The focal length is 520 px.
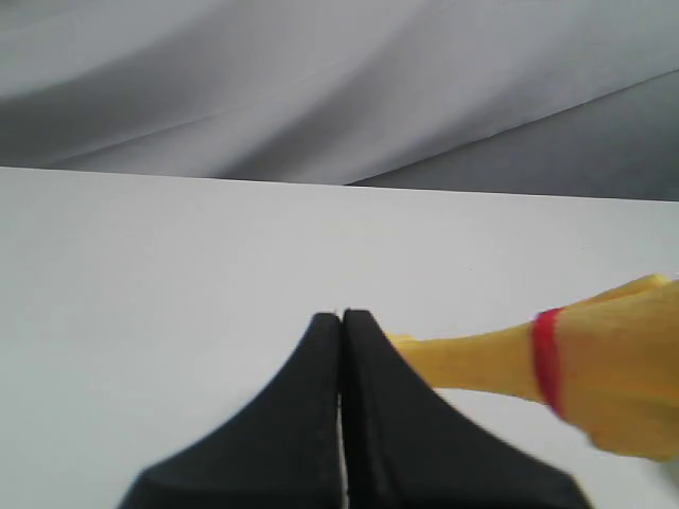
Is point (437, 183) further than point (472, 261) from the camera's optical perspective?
Yes

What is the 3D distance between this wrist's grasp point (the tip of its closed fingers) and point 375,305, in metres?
0.32

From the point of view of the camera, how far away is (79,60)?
0.69 meters

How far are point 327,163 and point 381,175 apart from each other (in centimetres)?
9.7

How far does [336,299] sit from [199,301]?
0.11 metres

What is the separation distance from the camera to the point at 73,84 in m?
0.70

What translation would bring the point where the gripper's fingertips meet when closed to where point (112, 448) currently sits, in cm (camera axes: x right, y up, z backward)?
(-13.1, -9.4, -18.5)

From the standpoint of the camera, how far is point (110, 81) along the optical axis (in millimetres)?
701

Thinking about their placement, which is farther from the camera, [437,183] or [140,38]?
[437,183]

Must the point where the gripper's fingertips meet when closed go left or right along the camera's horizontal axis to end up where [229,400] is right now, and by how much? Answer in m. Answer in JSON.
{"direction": "left", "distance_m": 0.071}

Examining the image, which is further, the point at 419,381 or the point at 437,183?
the point at 437,183

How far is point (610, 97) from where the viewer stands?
779mm

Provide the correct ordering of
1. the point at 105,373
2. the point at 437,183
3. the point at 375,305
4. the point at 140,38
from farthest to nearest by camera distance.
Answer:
1. the point at 437,183
2. the point at 140,38
3. the point at 375,305
4. the point at 105,373

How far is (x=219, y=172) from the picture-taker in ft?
2.57

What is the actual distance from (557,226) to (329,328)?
51.6cm

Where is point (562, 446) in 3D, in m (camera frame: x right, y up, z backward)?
(0.136, -0.131, -0.319)

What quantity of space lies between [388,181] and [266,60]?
0.903ft

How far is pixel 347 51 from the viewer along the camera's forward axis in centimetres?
72.1

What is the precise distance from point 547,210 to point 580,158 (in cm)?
30.3

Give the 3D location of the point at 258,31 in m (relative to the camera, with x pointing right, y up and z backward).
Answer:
(-0.103, 0.261, -0.687)

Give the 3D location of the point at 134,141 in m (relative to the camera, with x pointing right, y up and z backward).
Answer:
(-0.288, 0.126, -0.747)

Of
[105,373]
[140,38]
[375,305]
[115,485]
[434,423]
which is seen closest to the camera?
[434,423]

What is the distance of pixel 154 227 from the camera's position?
1.714ft

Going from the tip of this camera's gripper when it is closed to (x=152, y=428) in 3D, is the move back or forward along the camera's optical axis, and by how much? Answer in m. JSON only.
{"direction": "forward", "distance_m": 0.197}

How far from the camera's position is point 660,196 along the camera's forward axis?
0.88 m

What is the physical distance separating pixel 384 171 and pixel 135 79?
1.259 ft

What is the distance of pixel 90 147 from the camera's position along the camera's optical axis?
75.1 cm
